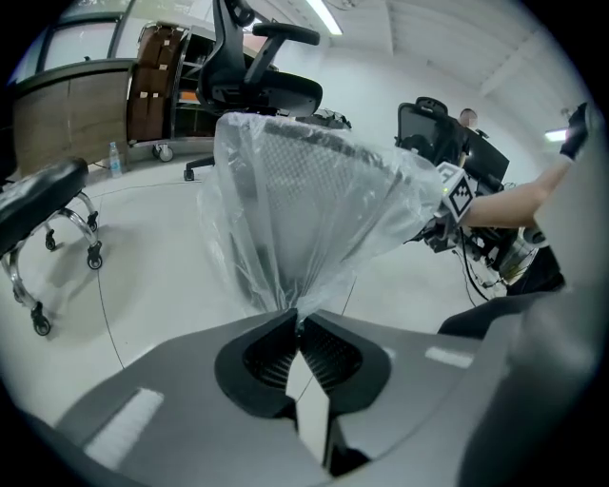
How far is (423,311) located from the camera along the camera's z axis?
1.141 feet

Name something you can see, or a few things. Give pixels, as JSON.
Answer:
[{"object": "mesh basket", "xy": [320, 152]}, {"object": "bag", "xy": [305, 199]}]

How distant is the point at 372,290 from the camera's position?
0.365 meters

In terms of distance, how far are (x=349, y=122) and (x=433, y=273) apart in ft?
9.399

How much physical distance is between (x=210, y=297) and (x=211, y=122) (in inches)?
72.04

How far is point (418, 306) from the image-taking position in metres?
0.358

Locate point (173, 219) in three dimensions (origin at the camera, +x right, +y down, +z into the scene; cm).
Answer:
(-39.5, -7.3, 35.8)

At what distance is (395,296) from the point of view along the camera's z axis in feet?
1.219

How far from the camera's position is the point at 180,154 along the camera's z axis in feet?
3.463

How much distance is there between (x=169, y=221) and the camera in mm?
346

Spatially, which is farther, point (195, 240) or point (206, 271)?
point (195, 240)

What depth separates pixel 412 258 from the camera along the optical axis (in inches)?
23.50

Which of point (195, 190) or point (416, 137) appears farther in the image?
point (416, 137)

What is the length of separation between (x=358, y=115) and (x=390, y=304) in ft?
10.512

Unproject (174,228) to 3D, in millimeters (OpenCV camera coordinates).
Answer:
(-360, -40, 331)

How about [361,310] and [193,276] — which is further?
[361,310]

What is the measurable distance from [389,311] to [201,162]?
948mm

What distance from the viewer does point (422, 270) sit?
53.6 cm
